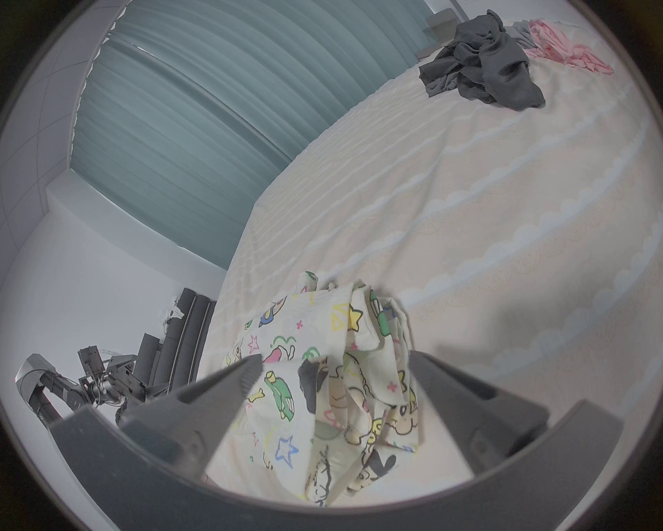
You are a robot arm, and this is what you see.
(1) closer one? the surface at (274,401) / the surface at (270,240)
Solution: The surface at (274,401)
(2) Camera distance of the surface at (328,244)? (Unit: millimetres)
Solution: 279 mm
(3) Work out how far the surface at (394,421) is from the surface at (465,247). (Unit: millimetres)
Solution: 149 mm
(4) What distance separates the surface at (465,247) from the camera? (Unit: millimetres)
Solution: 133 mm
